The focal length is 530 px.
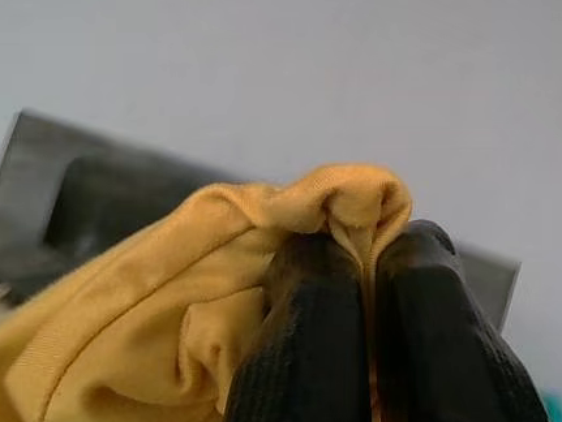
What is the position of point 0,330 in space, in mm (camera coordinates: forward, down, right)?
(96, 21, -49)

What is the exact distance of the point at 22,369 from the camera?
0.281ft

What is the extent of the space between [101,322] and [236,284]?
22mm

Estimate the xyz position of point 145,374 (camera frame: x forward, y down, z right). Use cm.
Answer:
(8.4, 2.5, -2.1)

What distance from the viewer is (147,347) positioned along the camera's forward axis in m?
0.09

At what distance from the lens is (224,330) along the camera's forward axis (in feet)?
0.28

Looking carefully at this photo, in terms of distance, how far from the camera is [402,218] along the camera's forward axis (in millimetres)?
86

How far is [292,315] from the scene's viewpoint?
6.5 centimetres

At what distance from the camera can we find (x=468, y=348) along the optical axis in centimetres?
6.0

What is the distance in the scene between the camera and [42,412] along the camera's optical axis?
0.269 feet

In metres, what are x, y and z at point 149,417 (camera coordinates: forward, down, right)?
(0.087, 0.033, -0.021)

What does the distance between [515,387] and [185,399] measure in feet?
0.17

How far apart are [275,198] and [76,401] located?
0.142ft

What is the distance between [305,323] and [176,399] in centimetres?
3.5

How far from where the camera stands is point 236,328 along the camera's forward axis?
0.284 ft

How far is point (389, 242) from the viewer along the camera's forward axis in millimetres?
84
